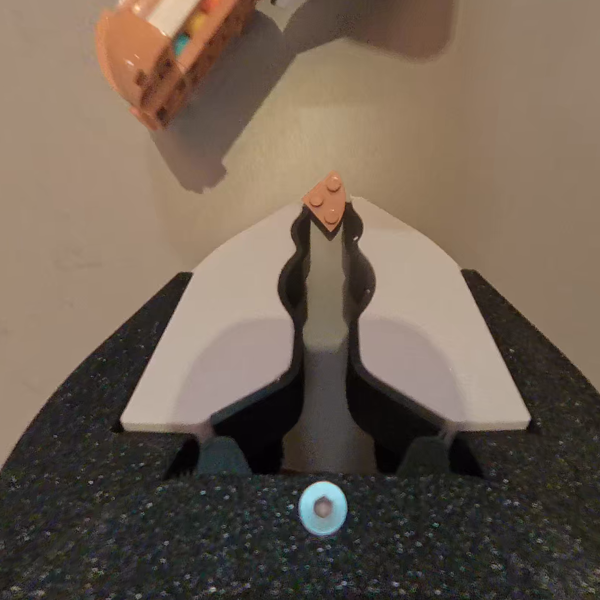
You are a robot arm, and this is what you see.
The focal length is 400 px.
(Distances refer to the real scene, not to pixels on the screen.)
A straight line from the spot at column 312, row 185 to the spot at column 525, row 155 would be 3 inches long.
The depth at the spot at column 312, row 185 is 6 inches.
The depth at the spot at column 360, row 121 is 6 inches.
The spot at column 10, row 238 is at a depth of 6 inches.
